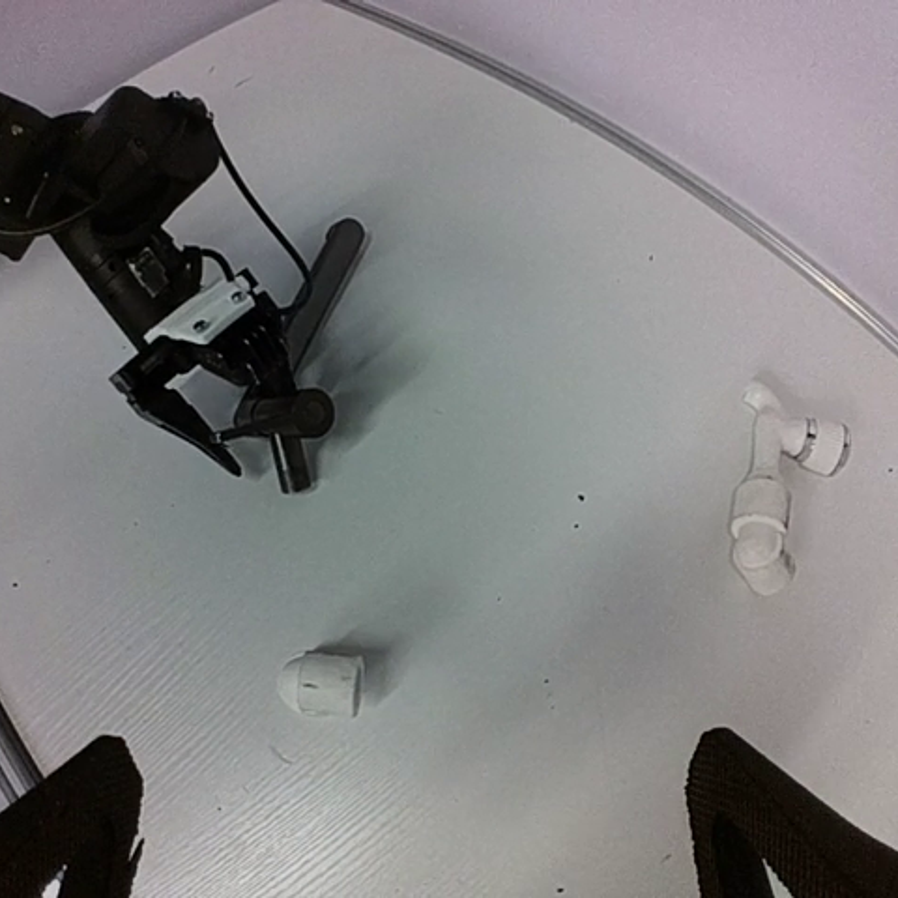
Prompt: Relative to the gripper in the camera image, which side does the faucet occupy, left or right?
1) right
2) left
Response: 1

Prompt: Sweeping your eyes across from the left edge, would the faucet be seen after or before the midpoint?
1) before
2) after
Response: 2

